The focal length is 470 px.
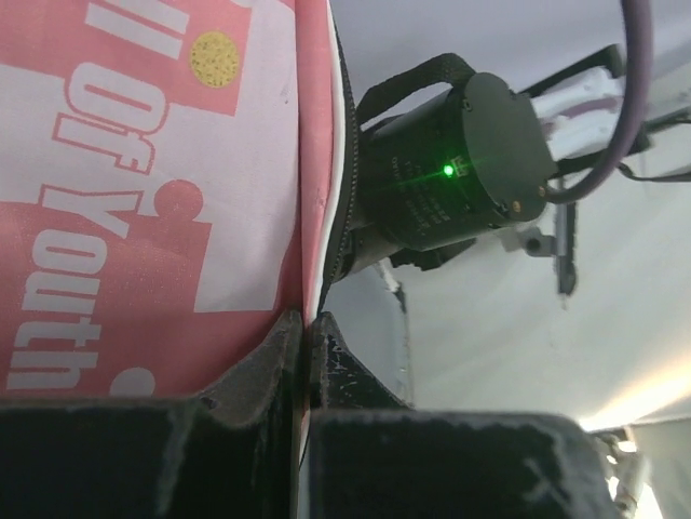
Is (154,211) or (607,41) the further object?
(607,41)

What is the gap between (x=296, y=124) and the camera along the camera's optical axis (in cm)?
12.8

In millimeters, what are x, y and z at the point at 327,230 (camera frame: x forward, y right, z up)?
(130, -5, 8)

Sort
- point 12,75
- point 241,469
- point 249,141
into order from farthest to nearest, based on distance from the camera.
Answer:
point 249,141 > point 12,75 > point 241,469

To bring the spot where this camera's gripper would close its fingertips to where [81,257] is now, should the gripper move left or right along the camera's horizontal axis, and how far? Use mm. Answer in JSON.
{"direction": "left", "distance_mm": 53}

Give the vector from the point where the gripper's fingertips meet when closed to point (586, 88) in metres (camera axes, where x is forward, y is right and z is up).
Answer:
(0.219, 0.199, 0.152)

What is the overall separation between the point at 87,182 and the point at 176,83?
33 mm

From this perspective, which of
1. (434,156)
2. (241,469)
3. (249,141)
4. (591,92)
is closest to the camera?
(241,469)

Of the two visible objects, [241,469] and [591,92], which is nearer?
[241,469]

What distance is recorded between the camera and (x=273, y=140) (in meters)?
0.126

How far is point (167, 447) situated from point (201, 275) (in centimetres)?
9.4

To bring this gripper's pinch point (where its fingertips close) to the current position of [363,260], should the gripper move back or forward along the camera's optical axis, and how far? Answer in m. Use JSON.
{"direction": "forward", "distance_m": 0.066}

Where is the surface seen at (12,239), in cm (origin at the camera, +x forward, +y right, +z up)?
(10.1, -7.5, 0.5)

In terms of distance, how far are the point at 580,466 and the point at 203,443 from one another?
28mm

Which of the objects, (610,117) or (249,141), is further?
(610,117)

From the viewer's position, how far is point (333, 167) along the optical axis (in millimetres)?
130

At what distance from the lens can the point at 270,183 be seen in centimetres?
12.7

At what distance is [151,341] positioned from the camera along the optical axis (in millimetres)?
116

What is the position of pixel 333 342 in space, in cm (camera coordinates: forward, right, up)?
(11.1, -0.3, -2.0)

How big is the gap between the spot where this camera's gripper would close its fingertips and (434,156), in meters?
0.067

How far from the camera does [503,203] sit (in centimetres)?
15.7

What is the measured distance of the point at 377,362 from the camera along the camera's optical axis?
804mm

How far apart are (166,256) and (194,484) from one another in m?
0.092

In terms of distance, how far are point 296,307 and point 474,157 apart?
0.074 metres

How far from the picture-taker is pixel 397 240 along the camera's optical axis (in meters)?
0.197

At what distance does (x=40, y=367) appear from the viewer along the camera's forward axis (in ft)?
0.341

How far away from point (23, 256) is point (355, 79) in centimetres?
61.8
